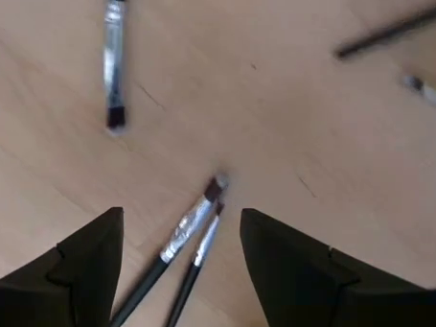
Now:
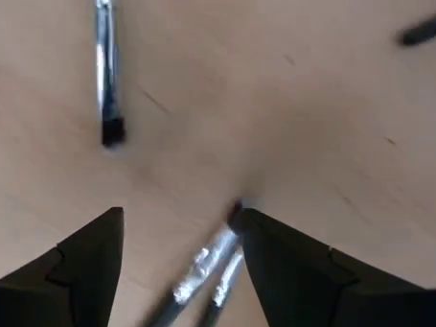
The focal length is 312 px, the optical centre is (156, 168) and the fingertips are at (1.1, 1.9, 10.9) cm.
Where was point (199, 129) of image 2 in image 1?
[184, 117]
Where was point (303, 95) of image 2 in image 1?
[266, 93]
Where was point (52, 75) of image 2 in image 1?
[69, 70]
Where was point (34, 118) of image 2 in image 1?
[53, 104]
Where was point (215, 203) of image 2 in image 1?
[195, 177]
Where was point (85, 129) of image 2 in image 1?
[94, 115]
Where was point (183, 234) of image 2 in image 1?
[169, 203]
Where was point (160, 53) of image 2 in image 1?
[155, 57]
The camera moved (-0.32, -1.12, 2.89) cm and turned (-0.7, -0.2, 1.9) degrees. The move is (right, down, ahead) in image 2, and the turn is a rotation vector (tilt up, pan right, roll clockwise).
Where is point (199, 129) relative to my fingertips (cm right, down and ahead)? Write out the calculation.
Match in image 1: (184, 117)
Lens distortion: small
Corrected for the turn = (184, 117) rotated by (0.7, 0.2, -1.9) degrees = (183, 112)
Disparity in y = 112 − 129 = -17 px
Pixels from centre = 112 − 168 = -56 px
Depth = (focal length × move down − pixels from centre × move ahead) ÷ disparity = (312 × (-1.12) − (-56) × 2.89) ÷ (-17) = (-349.44 − (-161.84)) ÷ (-17) = -187.6 ÷ (-17) = 11.0 cm
Right of the camera = (x − centre x) × depth ÷ focal length = (199 − 156) × 11.0 ÷ 312 = 1.5 cm
Down from the camera = (y − centre y) × depth ÷ focal length = (129 − 168) × 11.0 ÷ 312 = -1.4 cm
From the fingertips = (right, down, depth) − fingertips = (1.5, -1.4, 11.0) − (1.1, 1.9, 10.9) = (0.4, -3.3, 0.1) cm
Would closing now pinch that exact spot? no
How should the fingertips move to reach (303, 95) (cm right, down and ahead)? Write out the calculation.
Match in image 1: (266, 93)
Lens distortion: small
Corrected for the turn = (266, 93) rotated by (0.7, 0.2, -1.9) degrees = (265, 85)
Disparity in x = 265 − 303 = -38 px
Pixels from centre = 265 − 156 = 109 px
Depth = (focal length × move right − pixels from centre × move ahead) ÷ disparity = (312 × (-0.32) − 109 × 2.89) ÷ (-38) = (-99.84 − 315.01) ÷ (-38) = -414.85 ÷ (-38) = 10.9 cm
Right of the camera = (x − centre x) × depth ÷ focal length = (303 − 156) × 10.9 ÷ 312 = 5.1 cm
Down from the camera = (y − centre y) × depth ÷ focal length = (95 − 168) × 10.9 ÷ 312 = -2.6 cm
From the fingertips = (right, down, depth) − fingertips = (5.1, -2.6, 10.9) − (1.1, 1.9, 10.9) = (4.0, -4.5, 0.0) cm
Would closing now pinch that exact spot? no
